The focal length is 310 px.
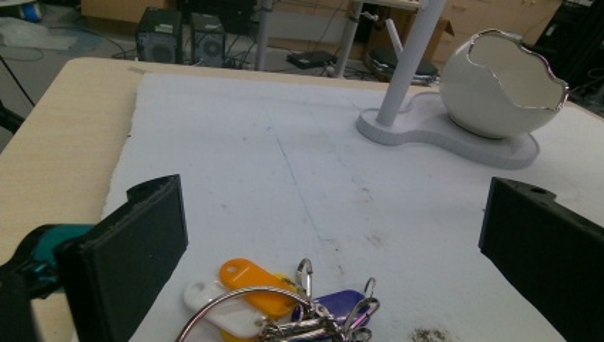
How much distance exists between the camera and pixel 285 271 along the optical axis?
0.194m

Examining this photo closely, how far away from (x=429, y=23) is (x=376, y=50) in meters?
1.237

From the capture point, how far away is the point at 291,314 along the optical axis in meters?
0.164

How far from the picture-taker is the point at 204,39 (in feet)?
5.053

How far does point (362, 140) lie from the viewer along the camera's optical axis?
1.120 feet

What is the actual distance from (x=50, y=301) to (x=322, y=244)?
0.520 ft

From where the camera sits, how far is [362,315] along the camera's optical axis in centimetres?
17.1

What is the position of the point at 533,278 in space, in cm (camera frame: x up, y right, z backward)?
(-2.5, 5.4, -7.2)

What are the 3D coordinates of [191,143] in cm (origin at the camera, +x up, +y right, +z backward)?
(2.5, -9.9, -27.5)

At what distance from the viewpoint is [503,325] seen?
19.5 cm

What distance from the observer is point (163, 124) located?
0.288 m

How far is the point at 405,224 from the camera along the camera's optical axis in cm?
24.9

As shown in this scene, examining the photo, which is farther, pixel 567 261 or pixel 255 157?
pixel 255 157

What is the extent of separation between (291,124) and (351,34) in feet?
6.238

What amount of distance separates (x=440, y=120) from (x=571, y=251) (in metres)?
0.359

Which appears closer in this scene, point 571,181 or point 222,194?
point 222,194

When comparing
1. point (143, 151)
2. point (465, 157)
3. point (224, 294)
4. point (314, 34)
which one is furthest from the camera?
point (314, 34)
